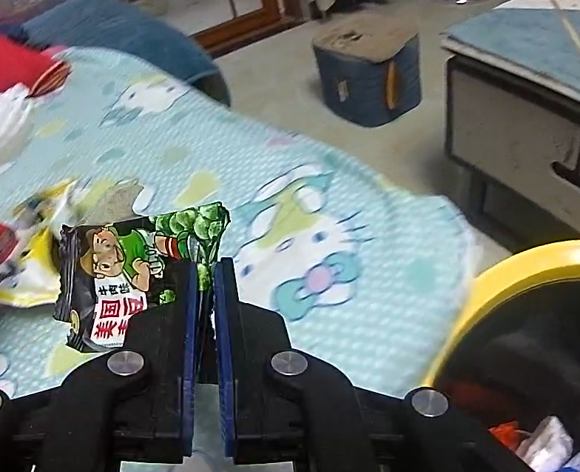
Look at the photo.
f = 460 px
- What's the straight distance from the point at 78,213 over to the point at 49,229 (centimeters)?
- 6.0cm.
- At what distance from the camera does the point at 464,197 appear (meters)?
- 1.022m.
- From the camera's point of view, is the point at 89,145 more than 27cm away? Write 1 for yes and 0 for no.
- 1
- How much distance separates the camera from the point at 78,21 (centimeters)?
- 107.7cm.
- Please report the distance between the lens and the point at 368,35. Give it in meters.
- 1.223m.
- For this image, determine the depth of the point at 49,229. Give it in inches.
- 10.3in.
